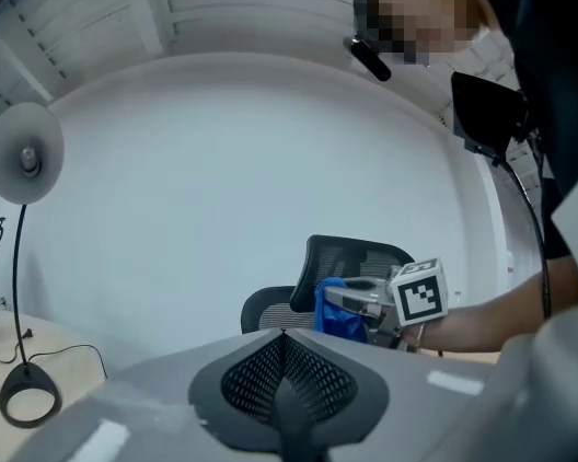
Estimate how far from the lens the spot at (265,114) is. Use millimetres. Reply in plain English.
The spot at (265,114) sits about 903 mm away.
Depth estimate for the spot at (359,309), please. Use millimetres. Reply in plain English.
Close to 255 mm.
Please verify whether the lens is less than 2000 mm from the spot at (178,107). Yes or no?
yes
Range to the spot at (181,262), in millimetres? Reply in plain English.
I'd say 674 mm.
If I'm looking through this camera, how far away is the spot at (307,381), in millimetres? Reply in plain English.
Maybe 73 mm.
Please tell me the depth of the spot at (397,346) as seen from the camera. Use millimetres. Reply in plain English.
Estimated at 217 mm.
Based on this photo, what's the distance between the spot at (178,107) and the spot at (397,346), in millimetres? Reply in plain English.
I get 1463 mm.
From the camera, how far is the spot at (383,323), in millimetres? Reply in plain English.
It's about 230 mm away.
